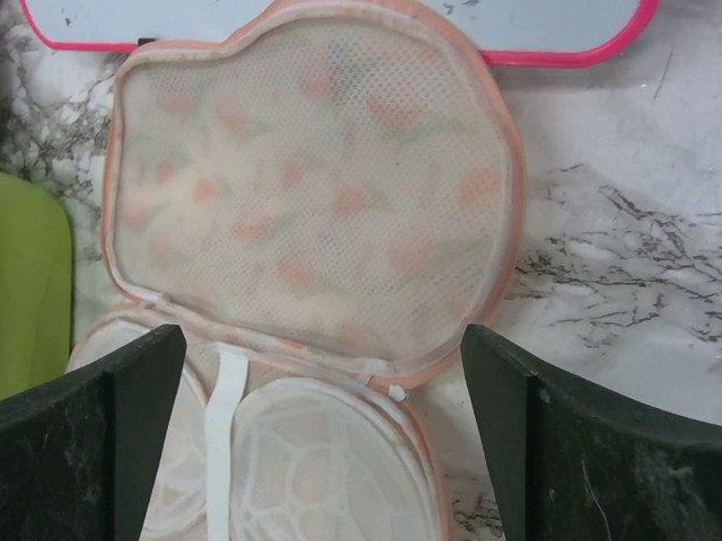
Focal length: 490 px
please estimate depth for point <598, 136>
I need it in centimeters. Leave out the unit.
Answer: 21.4
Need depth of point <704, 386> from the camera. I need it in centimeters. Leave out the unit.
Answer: 19.6
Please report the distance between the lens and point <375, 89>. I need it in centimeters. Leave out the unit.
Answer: 22.8
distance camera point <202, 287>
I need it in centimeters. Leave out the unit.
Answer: 33.1
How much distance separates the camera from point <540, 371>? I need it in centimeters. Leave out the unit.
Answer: 10.4
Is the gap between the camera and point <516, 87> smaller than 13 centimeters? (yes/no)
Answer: No
